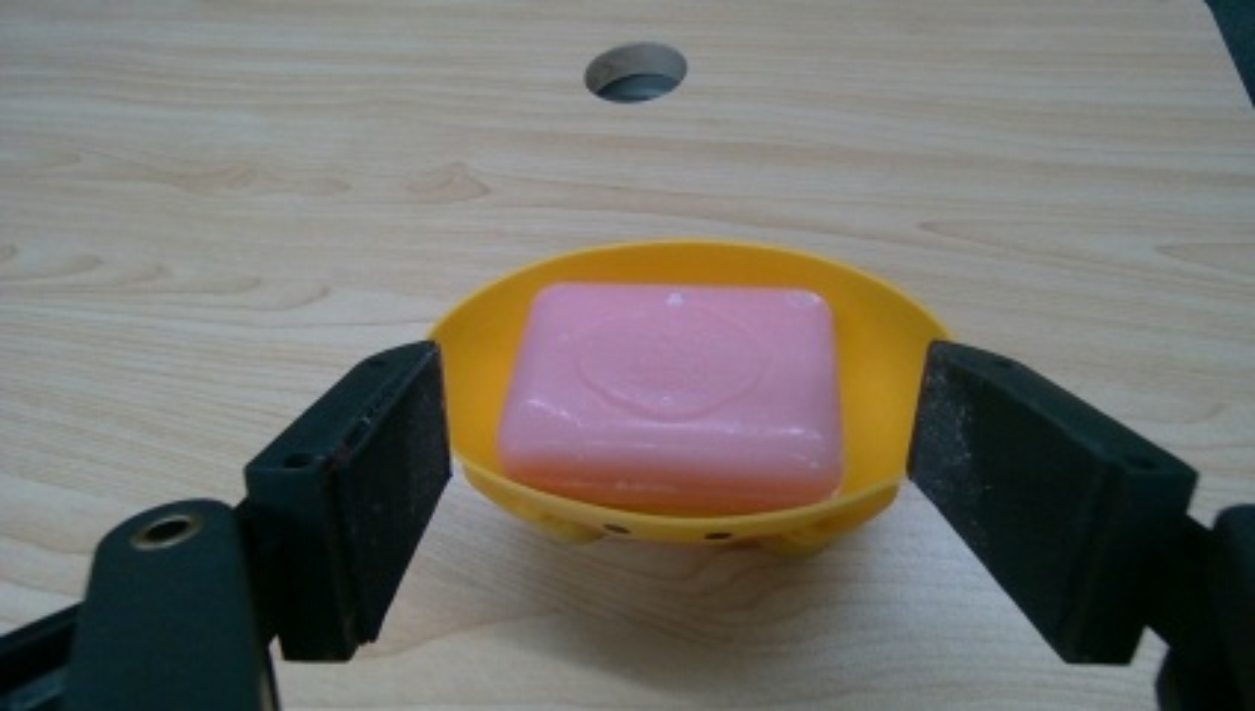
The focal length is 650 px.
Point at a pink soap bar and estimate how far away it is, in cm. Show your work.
Pixel: (673, 416)
Endpoints: (510, 399), (839, 399)
Size in the image = 839 - 510 = 329 px
True size ≈ 7.4 cm
Distance = focal length · true size / size in the image = 650 · 7.4 / 329 = 14.6 cm
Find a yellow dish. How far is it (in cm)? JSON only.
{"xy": [886, 327], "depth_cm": 15.6}
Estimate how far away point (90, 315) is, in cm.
26.2
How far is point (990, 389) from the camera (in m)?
0.085
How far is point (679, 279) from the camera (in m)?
0.171
